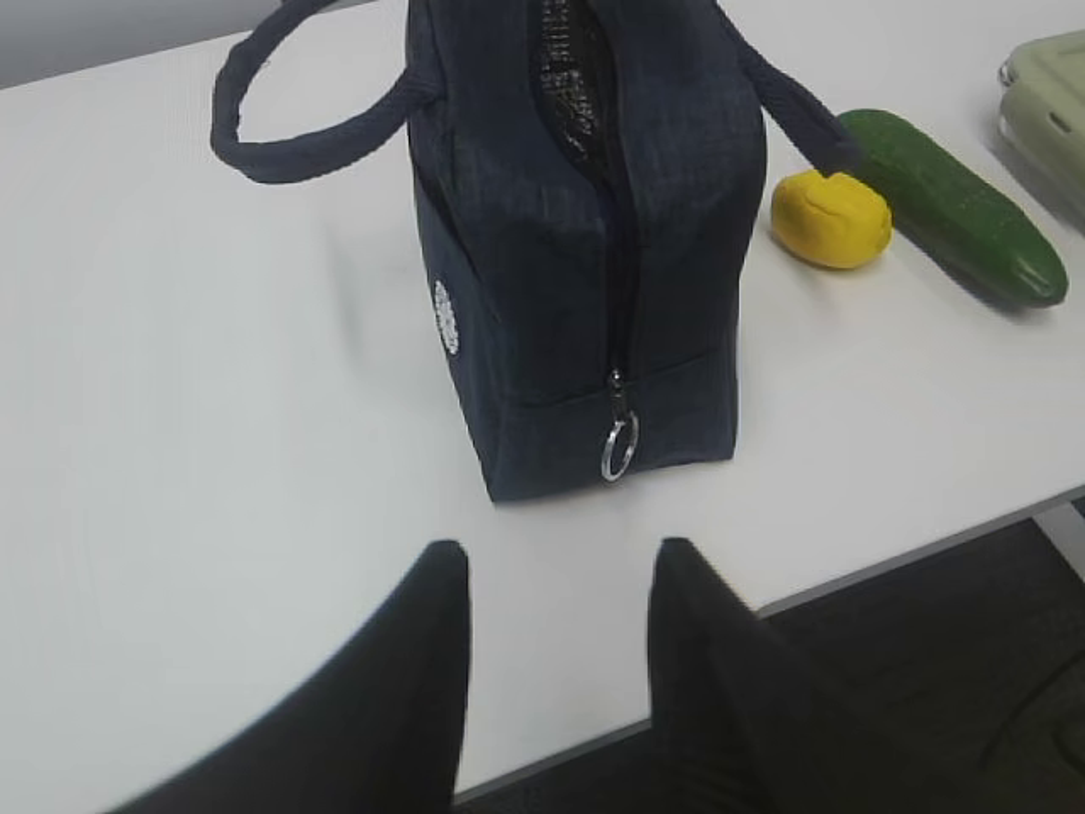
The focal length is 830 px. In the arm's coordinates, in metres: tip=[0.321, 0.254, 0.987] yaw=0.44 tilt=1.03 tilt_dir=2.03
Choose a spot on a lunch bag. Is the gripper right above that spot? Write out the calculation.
Lunch bag: at (585, 131)
Going straight down, the gripper lands: below the image
Error right in the image ≈ 0.008 m
Error up in the image ≈ 0.165 m
Image right, in the arm's axes = (cos(yaw), sin(yaw)) = (cos(0.44), sin(0.44)) = (0.905, 0.426)
Image up, in the arm's axes = (-sin(yaw), cos(yaw)) = (-0.426, 0.905)
Move = error right · image right + error up · image up = 0.008 · (0.905, 0.426) + 0.165 · (-0.426, 0.905) = (-0.063, 0.153) m
Goal = tip + move = (0.321, 0.254) + (-0.063, 0.153) = (0.258, 0.407) m
Distance to move = √((-0.063)² + 0.153²) = 0.165 m
Lined up (within 0.02 m)? 0.165 ≥ 0.02, so no
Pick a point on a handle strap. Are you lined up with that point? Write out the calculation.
Handle strap: at (307, 156)
Going straight down, the gripper lands: below the image
Error right in the image ≈ -0.080 m
Error up in the image ≈ 0.169 m
Image right, in the arm's axes = (cos(yaw), sin(yaw)) = (cos(0.44), sin(0.44)) = (0.905, 0.426)
Image up, in the arm's axes = (-sin(yaw), cos(yaw)) = (-0.426, 0.905)
Move = error right · image right + error up · image up = -0.080 · (0.905, 0.426) + 0.169 · (-0.426, 0.905) = (-0.144, 0.119) m
Goal = tip + move = (0.321, 0.254) + (-0.144, 0.119) = (0.177, 0.373) m
Distance to move = √((-0.144)² + 0.119²) = 0.187 m
Lined up (within 0.02 m)? 0.187 ≥ 0.02, so no
